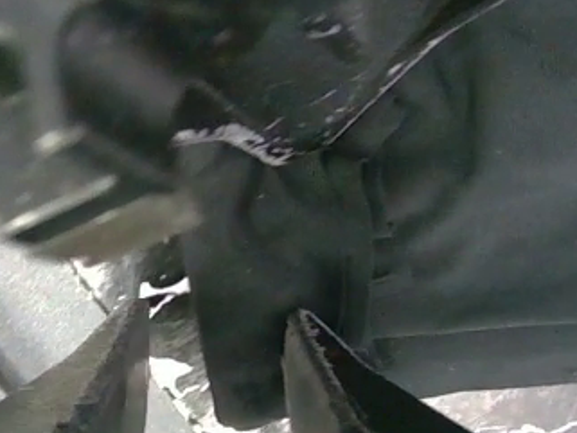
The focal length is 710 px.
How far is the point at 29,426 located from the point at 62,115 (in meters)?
0.064

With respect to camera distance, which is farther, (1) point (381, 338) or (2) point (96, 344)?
(1) point (381, 338)

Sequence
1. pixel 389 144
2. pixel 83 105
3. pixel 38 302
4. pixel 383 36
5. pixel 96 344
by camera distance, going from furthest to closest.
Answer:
pixel 38 302 → pixel 389 144 → pixel 96 344 → pixel 383 36 → pixel 83 105

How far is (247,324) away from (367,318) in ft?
0.083

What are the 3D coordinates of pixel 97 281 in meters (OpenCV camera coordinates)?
(-0.041, 0.014, 0.149)

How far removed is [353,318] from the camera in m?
0.145

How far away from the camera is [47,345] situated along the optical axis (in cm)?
16.9

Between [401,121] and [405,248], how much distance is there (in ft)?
0.087

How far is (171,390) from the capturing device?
158 millimetres

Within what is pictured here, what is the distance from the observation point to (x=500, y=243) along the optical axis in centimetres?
15.2

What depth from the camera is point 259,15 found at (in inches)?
1.45

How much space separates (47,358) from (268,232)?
0.072 meters

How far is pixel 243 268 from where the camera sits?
0.139m

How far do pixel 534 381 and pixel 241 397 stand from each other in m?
0.068

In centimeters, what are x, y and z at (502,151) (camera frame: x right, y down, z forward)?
(4.2, -1.3, 14.5)

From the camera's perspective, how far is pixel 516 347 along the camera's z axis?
0.160 metres

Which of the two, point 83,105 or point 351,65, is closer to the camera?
point 83,105

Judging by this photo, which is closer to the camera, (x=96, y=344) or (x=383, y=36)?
(x=383, y=36)

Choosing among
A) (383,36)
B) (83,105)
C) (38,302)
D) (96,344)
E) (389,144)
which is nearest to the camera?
(83,105)

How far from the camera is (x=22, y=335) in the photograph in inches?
6.62

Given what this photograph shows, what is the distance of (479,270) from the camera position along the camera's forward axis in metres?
0.153

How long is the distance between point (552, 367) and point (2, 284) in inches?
5.08

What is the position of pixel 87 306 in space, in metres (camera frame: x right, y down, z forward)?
(-0.049, 0.022, 0.167)
